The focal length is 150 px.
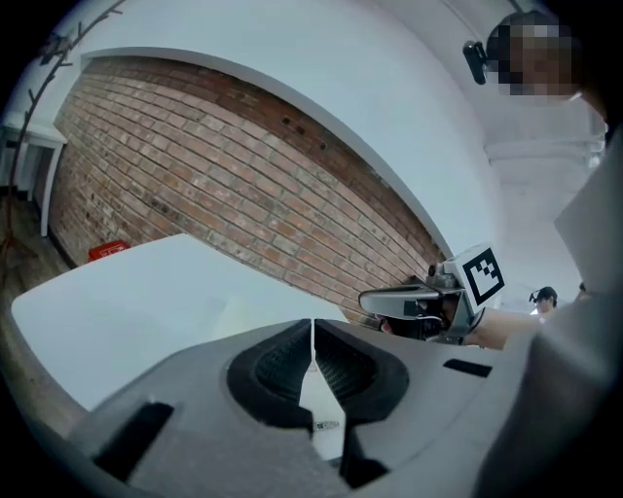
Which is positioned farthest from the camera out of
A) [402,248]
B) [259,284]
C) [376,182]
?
[402,248]

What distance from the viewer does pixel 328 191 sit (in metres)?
0.627

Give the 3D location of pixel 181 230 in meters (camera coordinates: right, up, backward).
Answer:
(-0.536, 0.072, -0.493)

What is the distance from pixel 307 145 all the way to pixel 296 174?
14.4cm

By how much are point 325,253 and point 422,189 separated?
1.947 feet

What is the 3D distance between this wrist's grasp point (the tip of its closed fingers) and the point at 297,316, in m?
0.401

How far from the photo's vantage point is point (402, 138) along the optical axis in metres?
0.519

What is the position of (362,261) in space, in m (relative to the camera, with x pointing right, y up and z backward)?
(0.274, -0.074, -0.751)

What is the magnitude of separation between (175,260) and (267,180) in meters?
0.432

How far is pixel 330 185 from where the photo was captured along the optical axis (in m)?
0.624

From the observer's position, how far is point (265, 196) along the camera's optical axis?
1.848 feet

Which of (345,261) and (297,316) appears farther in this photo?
(345,261)

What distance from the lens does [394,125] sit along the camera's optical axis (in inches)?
19.53

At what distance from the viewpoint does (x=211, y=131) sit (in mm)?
443

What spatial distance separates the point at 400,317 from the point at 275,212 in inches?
21.83

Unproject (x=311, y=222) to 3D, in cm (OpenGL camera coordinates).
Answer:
(0.1, 10.9, -63.5)

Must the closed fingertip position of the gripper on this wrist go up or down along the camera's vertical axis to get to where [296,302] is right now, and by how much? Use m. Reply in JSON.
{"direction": "down", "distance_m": 0.167}

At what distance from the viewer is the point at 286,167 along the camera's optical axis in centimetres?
56.0

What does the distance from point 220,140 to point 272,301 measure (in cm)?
66.0

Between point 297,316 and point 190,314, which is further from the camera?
point 297,316

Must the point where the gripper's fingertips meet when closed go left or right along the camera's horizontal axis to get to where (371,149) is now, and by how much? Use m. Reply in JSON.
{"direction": "right", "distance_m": 0.235}

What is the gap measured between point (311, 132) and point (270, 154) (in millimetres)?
213

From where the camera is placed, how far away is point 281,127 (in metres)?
0.516

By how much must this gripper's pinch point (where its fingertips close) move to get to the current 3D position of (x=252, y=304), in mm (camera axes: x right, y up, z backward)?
(-173, -111, -276)

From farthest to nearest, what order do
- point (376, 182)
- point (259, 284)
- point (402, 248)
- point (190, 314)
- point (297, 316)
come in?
1. point (402, 248)
2. point (376, 182)
3. point (259, 284)
4. point (297, 316)
5. point (190, 314)

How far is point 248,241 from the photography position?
0.581 m

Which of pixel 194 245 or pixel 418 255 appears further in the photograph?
pixel 418 255
